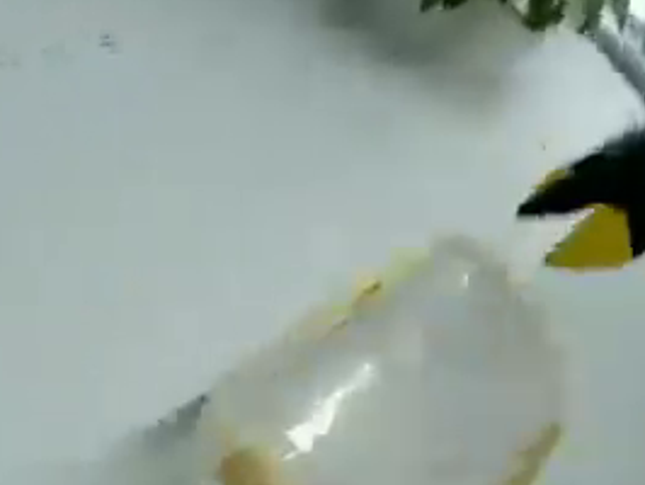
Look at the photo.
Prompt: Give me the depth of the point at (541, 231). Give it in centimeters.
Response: ~54.4 centimeters

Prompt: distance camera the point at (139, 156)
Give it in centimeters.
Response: ~28.9 centimeters

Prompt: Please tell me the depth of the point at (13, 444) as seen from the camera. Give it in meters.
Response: ~0.168 meters

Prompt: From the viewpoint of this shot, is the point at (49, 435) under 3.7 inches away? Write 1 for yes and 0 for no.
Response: 0

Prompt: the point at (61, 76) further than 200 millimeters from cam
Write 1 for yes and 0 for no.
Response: 1

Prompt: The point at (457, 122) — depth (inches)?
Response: ~22.0 inches

